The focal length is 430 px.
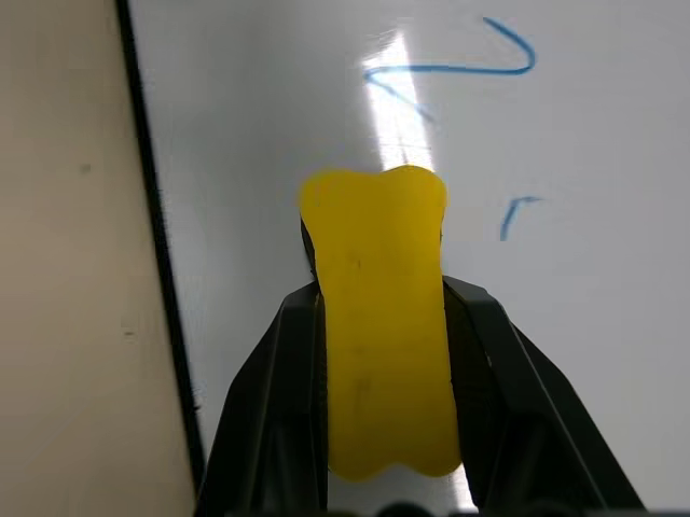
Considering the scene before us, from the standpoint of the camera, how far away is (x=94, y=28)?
0.130 metres

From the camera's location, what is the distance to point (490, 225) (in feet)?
0.405

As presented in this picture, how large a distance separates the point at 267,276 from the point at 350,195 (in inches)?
1.68

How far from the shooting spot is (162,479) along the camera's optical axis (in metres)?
0.115

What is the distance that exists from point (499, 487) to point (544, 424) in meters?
0.013

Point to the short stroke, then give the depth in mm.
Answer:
(512, 210), 124 mm

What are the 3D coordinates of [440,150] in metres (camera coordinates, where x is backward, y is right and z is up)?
(-0.126, 0.030, 0.032)

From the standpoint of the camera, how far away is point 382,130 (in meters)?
0.127

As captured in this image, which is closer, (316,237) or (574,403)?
(574,403)

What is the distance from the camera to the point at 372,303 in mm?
83

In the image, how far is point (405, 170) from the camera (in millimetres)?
93

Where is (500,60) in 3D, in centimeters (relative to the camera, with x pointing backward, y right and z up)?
(-12.8, 4.9, 6.0)

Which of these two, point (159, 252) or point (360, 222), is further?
point (159, 252)

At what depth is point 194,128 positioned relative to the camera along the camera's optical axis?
0.418 ft

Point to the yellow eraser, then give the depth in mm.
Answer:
(377, 322), 82 mm

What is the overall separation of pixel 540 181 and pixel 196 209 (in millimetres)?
101

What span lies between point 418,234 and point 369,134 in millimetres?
51

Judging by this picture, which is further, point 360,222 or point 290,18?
point 290,18

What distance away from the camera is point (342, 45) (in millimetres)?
129
